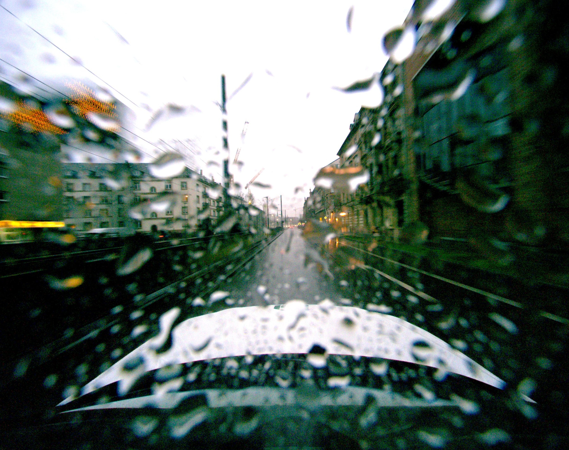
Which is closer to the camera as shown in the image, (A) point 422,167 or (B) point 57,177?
(A) point 422,167

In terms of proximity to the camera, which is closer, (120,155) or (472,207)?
(120,155)

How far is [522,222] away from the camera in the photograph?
9.44 metres

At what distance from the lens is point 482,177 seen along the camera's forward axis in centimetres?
1227

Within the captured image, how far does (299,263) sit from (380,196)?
1710cm

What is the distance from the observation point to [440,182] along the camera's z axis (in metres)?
12.6

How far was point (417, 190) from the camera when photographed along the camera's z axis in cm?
1728

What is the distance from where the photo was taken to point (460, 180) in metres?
11.9

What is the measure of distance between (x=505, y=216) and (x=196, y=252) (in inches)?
588

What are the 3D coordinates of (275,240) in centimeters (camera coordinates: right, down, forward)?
(-137, 169, 2250)

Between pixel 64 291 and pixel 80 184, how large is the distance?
69.4 meters

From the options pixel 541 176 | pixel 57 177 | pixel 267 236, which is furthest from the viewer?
pixel 57 177

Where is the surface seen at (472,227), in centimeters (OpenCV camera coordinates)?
(1148, 22, 1330)

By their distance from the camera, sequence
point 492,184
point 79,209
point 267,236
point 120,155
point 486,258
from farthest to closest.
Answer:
point 79,209 → point 267,236 → point 492,184 → point 486,258 → point 120,155

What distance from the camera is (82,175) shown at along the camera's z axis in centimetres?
5143

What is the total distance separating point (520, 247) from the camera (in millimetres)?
9540

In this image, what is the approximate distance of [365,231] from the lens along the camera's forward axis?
96.9ft

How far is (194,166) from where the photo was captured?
21.8 ft

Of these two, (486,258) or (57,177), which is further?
(57,177)

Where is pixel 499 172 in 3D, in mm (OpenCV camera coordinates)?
(11874, -2841, 11953)

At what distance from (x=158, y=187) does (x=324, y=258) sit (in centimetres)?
4403

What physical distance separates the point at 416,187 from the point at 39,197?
4414cm

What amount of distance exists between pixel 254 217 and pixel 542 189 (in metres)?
14.3
